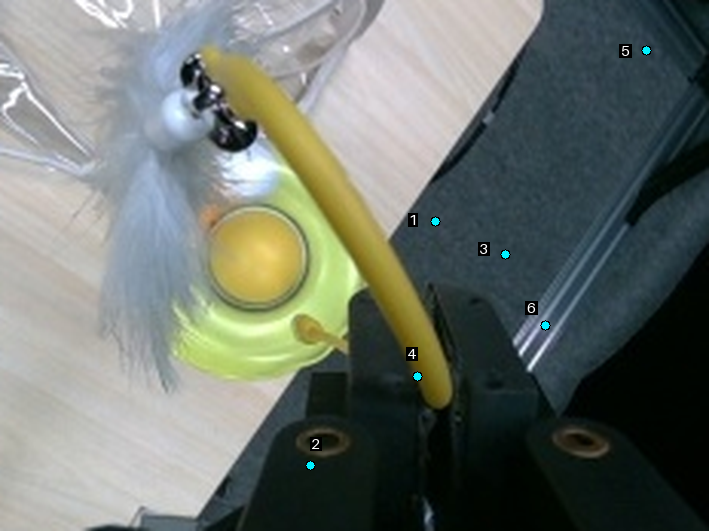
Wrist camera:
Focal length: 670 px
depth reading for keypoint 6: 139 cm.
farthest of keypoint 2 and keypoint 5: Keypoint 5.
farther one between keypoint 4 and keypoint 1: Keypoint 1.
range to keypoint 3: 134 cm.
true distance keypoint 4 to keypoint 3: 129 cm.
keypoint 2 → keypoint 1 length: 123 cm.
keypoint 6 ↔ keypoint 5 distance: 62 cm.
